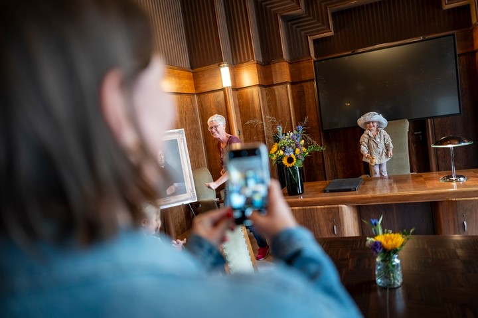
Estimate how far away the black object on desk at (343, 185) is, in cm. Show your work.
Edges: (325, 186), (361, 183)
Real span: about 32.5 cm
Span in pixels = sqrt((361 - 325)^2 + (186 - 183)^2) = 36 px
Focal length: about 350 px
Distance = focal length * real span / span in pixels = 350 * 32.5 / 36 = 316.0 cm
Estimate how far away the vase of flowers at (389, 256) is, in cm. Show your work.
Edges: (382, 214), (381, 287)
Real span: about 29.1 cm
Span in pixels = sqrt((382 - 381)^2 + (287 - 214)^2) = 73 px
Distance = focal length * real span / span in pixels = 350 * 29.1 / 73 = 139.5 cm
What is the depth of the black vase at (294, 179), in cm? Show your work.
Edges: (293, 166), (296, 195)
Real span: about 26.7 cm
Span in pixels = sqrt((296 - 293)^2 + (195 - 166)^2) = 29 px
Distance = focal length * real span / span in pixels = 350 * 26.7 / 29 = 322.2 cm
